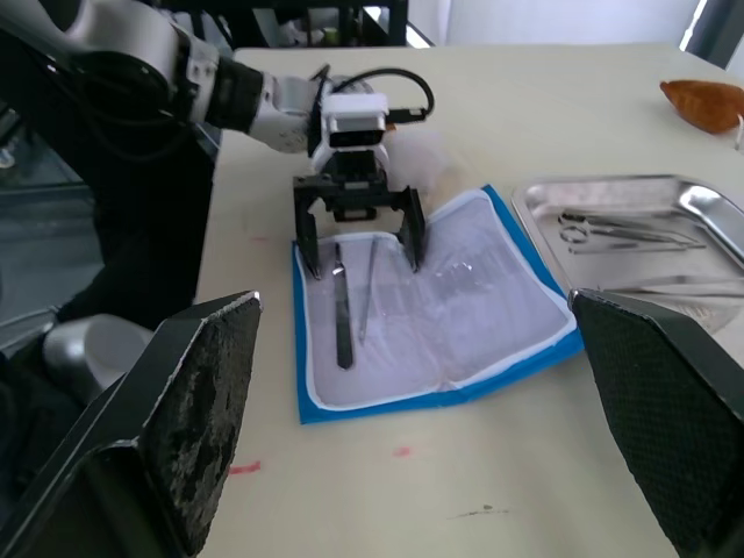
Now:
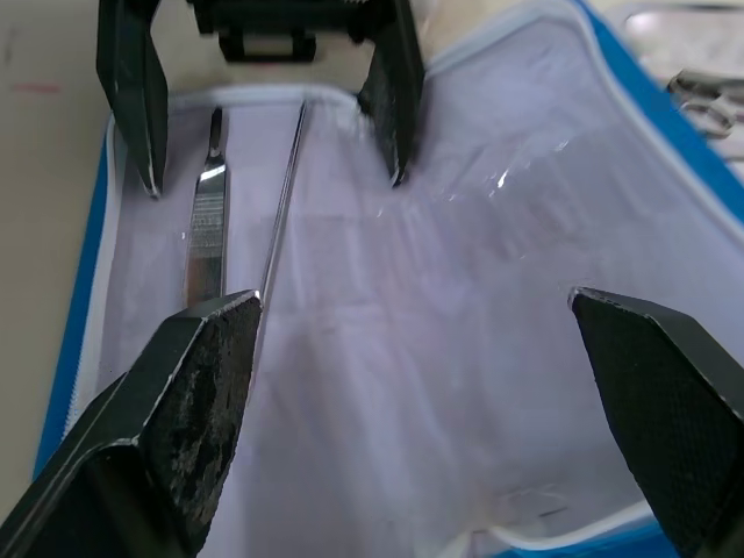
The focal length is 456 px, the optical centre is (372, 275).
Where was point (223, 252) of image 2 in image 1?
[347, 299]
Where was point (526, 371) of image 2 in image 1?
[465, 335]
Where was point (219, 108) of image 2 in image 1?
[337, 243]
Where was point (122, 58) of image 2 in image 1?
[306, 230]
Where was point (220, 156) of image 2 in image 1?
[340, 263]
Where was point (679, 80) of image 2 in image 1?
[564, 214]
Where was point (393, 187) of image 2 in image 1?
[413, 272]
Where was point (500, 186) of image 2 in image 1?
[456, 269]
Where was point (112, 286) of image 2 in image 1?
[308, 311]
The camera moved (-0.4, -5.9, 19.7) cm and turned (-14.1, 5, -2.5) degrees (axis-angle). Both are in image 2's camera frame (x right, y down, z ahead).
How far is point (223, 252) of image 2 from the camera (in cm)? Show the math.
Match in image 1: (347, 299)
Lens distortion: small
Corrected for the turn = (347, 299) rotated by (14.1, -5, 2.5) degrees = (307, 183)
Shift in x = 307 - 223 = 84 px
Pixels from centre = 307 - 372 = -65 px
Depth = (focal length * move right - pixels from centre * move ahead) / shift = (456 * (-0.4) - (-65) * 19.7) / 84 = (-182.4 - (-1280.5)) / 84 = 1098.1 / 84 = 13.1 cm
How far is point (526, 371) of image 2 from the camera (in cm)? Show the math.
Match in image 1: (465, 335)
Lens distortion: small
Corrected for the turn = (465, 335) rotated by (14.1, -5, 2.5) degrees = (424, 225)
Shift in y = 225 - 371 = -146 px
Pixels from centre = 225 - 275 = -50 px
Depth = (focal length * move down - pixels from centre * move ahead) / shift = (456 * (-5.9) - (-50) * 19.7) / (-146) = (-2690.4 - (-985)) / (-146) = -1705.4 / (-146) = 11.7 cm
